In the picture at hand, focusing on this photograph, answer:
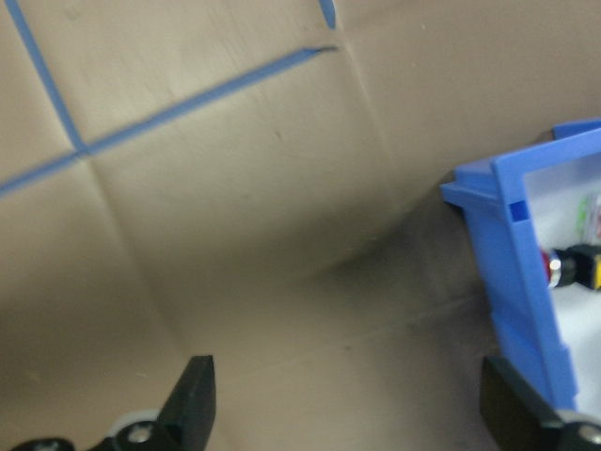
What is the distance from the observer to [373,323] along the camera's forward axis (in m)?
0.380

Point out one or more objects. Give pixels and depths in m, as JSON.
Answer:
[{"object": "button box", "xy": [522, 272], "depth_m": 0.242}]

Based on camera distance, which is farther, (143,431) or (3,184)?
(3,184)

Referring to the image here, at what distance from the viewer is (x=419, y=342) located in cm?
38.0

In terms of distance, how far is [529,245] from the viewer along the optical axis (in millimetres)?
237

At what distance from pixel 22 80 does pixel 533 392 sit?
424 mm

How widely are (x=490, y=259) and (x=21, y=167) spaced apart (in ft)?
1.296

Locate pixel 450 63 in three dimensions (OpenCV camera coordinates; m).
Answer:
(0.118, -0.127, 0.342)

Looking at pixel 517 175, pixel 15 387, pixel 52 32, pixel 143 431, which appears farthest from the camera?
pixel 15 387

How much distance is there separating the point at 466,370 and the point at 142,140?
0.343m

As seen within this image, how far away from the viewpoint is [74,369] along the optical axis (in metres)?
0.408

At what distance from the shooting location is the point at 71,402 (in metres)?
0.414

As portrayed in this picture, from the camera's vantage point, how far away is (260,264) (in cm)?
37.9

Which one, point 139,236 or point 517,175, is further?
point 139,236

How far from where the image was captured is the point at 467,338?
1.234ft

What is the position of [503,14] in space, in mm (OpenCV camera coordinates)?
(156, -162, 333)

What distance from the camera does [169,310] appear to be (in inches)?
15.42

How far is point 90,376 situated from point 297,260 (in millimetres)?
226
